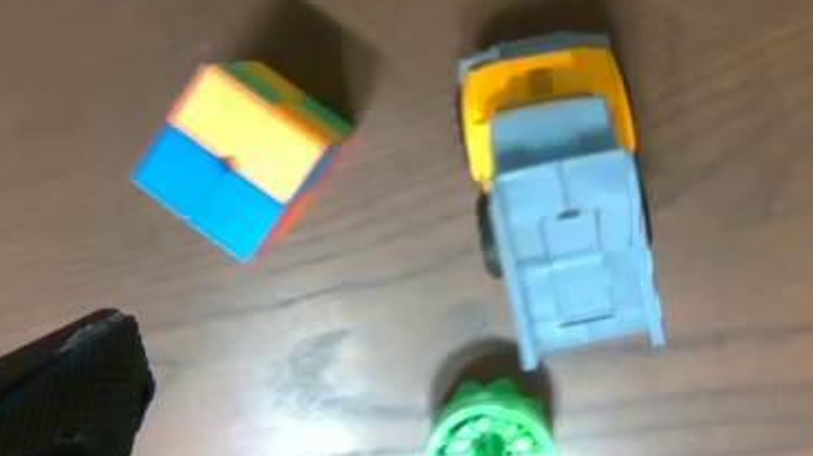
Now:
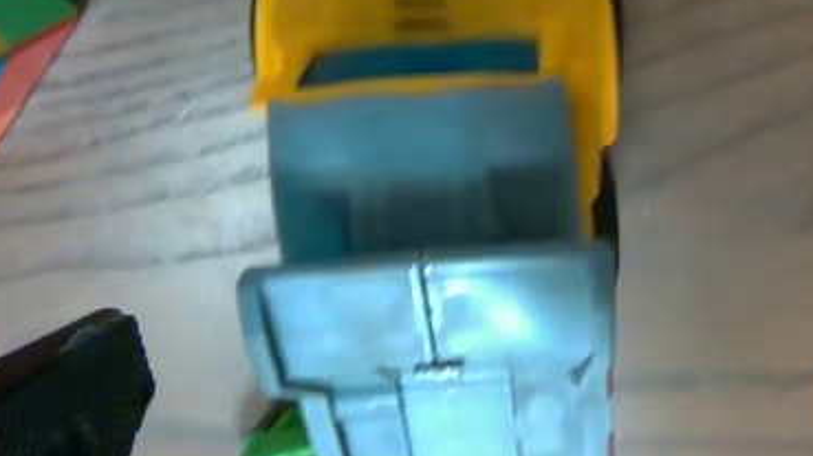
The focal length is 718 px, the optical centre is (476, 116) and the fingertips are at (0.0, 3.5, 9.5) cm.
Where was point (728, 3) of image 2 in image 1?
[688, 92]
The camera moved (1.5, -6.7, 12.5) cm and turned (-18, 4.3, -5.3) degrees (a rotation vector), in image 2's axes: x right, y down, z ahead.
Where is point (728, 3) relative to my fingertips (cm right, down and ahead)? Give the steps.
Match in image 1: (688, 92)
Lens distortion: small
Corrected for the turn = (688, 92) rotated by (18, -4.3, 5.3) degrees = (653, -122)
Shift in y = -122 - 3 = -125 px
Pixels from centre = -122 - 116 = -238 px
Depth = (focal length × move down - pixels from centre × move ahead) / shift = (718 × (-6.7) - (-238) × 12.5) / (-125) = (-4810.6 - (-2975)) / (-125) = -1835.6 / (-125) = 14.7 cm
Right of the camera = (x - centre x) × depth / focal length = (728 - 476) × 14.7 / 718 = 5.2 cm
Down from the camera = (y - centre y) × depth / focal length = (3 - 116) × 14.7 / 718 = -2.3 cm
Offset = (right, down, depth) - fingertips = (5.2, -2.3, 14.7) - (0.0, 3.5, 9.5) = (5.2, -5.8, 5.2) cm
Is that point where the fingertips would close? no
